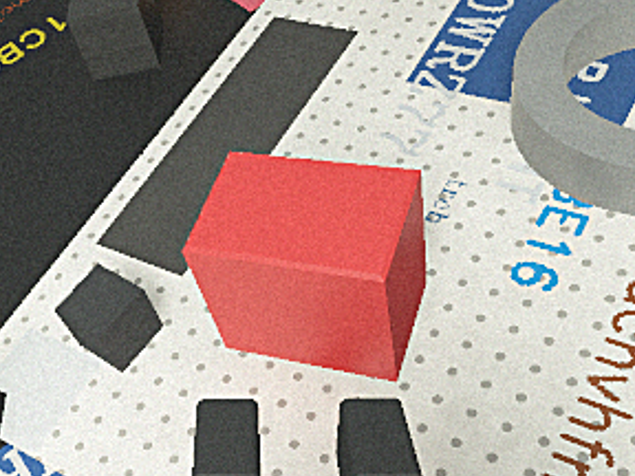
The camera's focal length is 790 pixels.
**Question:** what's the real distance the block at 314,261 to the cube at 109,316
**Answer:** 9.0 cm.

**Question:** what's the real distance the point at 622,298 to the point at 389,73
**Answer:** 15.3 cm.

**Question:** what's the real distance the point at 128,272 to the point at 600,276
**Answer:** 18.3 cm.

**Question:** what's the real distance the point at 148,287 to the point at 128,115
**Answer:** 11.2 cm.

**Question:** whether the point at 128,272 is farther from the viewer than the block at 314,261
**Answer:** Yes.

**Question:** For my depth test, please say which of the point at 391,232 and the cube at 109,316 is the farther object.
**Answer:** The cube at 109,316.

